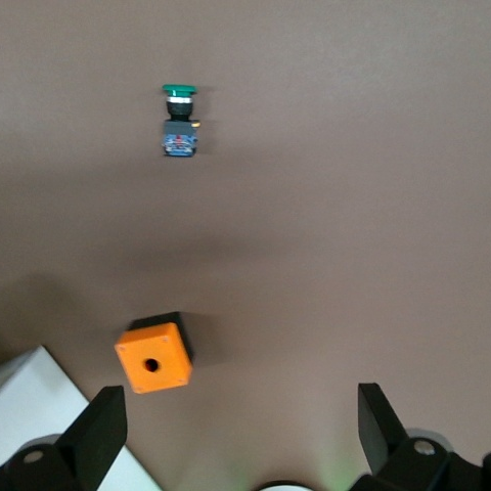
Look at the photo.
[request] From the fingertips, how far forward (along the gripper axis) is the orange box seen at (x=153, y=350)?
[reply] 0.331m
[request] In this wrist-cam shot, is the orange box on the left or the right side of the fingers?
[reply] Left
